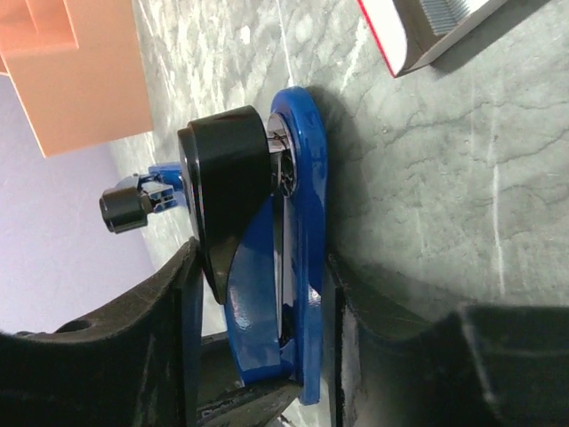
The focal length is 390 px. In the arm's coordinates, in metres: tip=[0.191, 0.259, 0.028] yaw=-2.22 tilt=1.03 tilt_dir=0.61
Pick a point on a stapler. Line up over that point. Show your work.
Stapler: at (303, 178)
Spot straight below the gripper: (315, 241)
Offset right in the picture ≈ 0.013 m (measured in the arm's xy plane; from this camera angle, the point appears left of the landing spot)
Offset up in the picture ≈ 0.041 m
Picture right, in the arm's axes = (cos(yaw), sin(yaw)) = (cos(-2.22), sin(-2.22)) = (-0.605, -0.797)
Picture up, in the arm's axes = (-sin(yaw), cos(yaw)) = (0.797, -0.605)
Move = offset right * picture right + offset up * picture up = 0.013 * (-0.605, -0.797) + 0.041 * (0.797, -0.605) = (0.025, -0.035) m
Goal = tip + move = (0.191, 0.259) + (0.025, -0.035) = (0.216, 0.224) m
Length of the move = sqrt(0.025^2 + (-0.035)^2) = 0.043 m
Lined up before the move (within 0.02 m)? 0.043 >= 0.02, so no
